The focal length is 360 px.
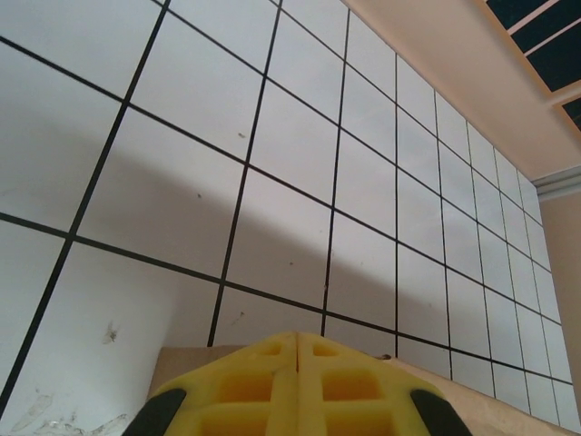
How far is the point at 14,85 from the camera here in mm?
206

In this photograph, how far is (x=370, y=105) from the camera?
0.443 m

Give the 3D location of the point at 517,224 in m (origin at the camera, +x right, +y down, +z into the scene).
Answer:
(0.420, 0.009, 0.653)

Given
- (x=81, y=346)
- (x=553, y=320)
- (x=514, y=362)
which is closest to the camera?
(x=81, y=346)

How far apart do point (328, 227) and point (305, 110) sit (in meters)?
0.122

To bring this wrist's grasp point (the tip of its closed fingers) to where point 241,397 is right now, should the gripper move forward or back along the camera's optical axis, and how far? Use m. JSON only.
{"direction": "back", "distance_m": 0.022}

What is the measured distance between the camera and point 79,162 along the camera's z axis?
0.711 ft

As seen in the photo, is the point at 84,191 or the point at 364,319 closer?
the point at 84,191

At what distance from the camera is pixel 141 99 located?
253mm

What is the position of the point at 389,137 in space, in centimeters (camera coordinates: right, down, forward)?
(12.7, -10.4, 45.1)

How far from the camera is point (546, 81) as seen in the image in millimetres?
585

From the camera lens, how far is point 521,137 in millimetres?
706

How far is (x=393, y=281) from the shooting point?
378 mm

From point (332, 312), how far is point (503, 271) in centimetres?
38.8

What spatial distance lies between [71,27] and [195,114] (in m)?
0.095

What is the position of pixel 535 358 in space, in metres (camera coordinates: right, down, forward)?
(0.381, 0.214, 0.549)

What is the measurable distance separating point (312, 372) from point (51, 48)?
258mm

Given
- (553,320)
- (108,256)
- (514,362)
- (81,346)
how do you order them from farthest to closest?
(553,320)
(514,362)
(108,256)
(81,346)

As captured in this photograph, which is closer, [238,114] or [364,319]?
[238,114]

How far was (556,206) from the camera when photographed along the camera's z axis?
803 mm

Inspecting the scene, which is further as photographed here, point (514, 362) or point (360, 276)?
point (514, 362)

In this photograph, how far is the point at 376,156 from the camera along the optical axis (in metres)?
0.421

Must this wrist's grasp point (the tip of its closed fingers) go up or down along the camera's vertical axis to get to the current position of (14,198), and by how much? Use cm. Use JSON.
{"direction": "up", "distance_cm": 4.6}

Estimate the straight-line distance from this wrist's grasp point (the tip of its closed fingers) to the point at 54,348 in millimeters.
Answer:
157

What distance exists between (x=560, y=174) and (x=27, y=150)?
956 millimetres

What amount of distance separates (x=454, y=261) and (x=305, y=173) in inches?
10.25

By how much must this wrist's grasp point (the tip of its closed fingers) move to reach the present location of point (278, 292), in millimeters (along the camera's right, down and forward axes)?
(-10, 23, 189)
